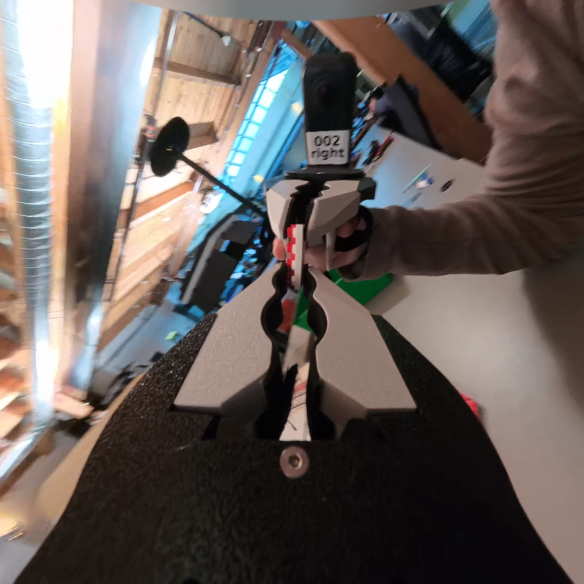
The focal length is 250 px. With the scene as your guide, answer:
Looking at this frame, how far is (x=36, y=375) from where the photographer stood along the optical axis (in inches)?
143.24

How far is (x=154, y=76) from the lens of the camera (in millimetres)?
3064

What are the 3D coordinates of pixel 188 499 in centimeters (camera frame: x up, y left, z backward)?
(-3.8, 1.9, -4.4)

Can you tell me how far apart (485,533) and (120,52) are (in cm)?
264.9

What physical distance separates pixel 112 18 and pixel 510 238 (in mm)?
2587

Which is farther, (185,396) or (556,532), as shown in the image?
(556,532)

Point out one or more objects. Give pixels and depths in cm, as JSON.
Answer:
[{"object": "pale worktop", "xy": [442, 331], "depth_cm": 38.2}, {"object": "green sheet", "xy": [360, 289], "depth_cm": 59.4}]

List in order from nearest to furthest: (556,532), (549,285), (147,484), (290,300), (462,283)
(147,484) → (556,532) → (549,285) → (462,283) → (290,300)

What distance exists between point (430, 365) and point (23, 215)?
2864 millimetres

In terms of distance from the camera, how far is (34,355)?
10.698 ft

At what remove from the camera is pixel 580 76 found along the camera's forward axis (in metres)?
0.18

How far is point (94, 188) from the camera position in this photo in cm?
230.1

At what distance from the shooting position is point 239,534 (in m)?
0.04

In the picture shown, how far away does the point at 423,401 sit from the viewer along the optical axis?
6.5 centimetres

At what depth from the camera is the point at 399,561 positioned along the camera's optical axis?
0.04m

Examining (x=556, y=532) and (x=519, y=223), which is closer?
(x=556, y=532)

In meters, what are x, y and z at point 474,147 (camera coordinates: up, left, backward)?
(0.810, -1.020, -1.373)

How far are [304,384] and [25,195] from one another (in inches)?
97.92
